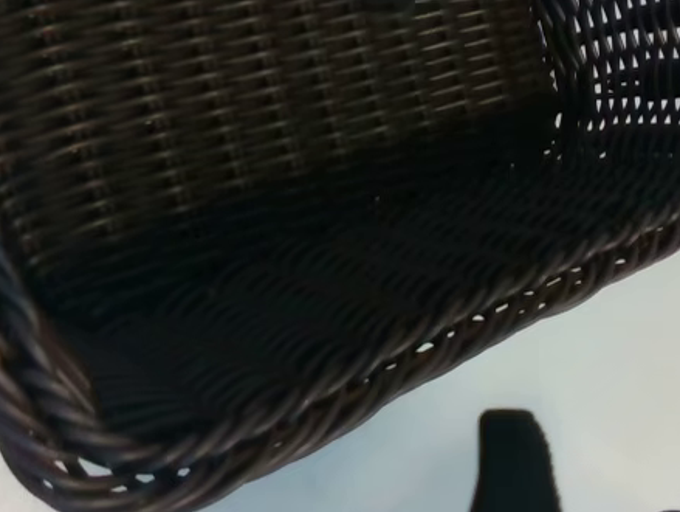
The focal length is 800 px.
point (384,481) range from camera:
31 cm
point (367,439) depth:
30 cm
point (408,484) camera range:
31 cm
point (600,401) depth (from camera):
37 cm
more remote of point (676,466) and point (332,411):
point (676,466)
